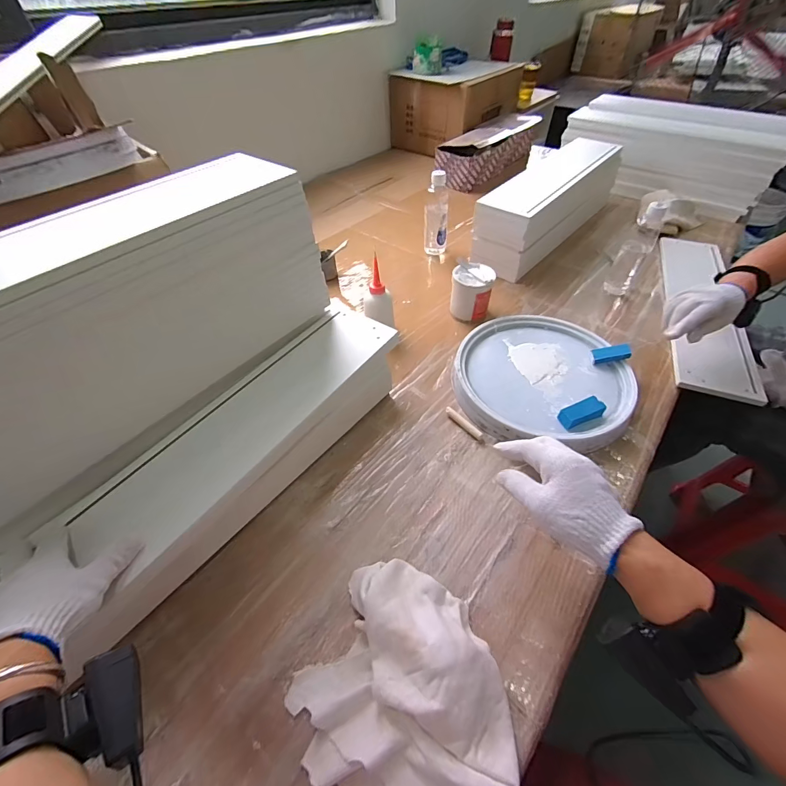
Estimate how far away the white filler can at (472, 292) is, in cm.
76.7
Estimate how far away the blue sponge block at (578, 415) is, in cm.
57.8
